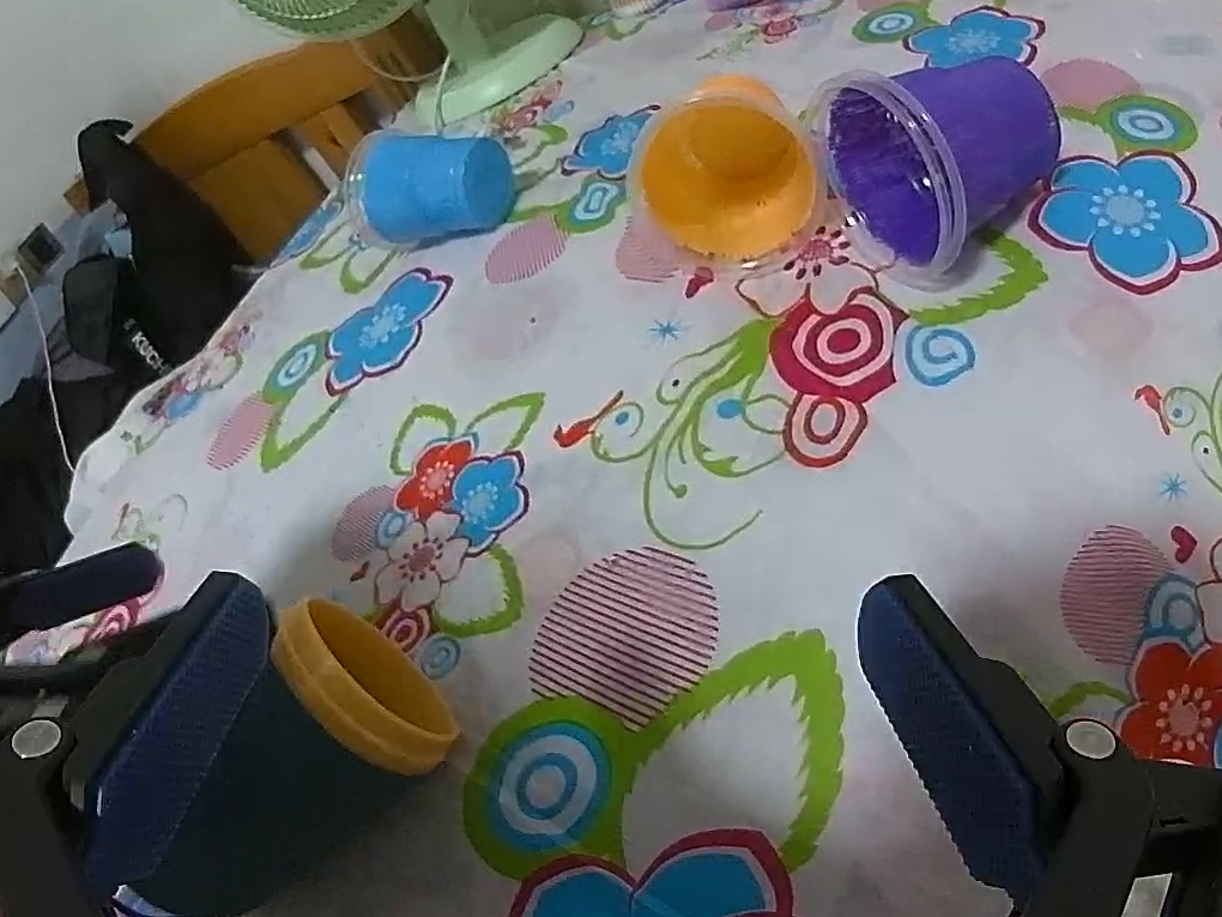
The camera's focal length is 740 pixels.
Input: In a mirrored, selfie-style preview of this shot, which way from the purple cup near (929, 150) is the blue cup near (410, 188): left or right?
Output: right
Input: Suppose the image is rotated so its right edge becomes the top edge. Would the blue cup near (410, 188) be below or above the purple cup near (929, 150)?
Output: below
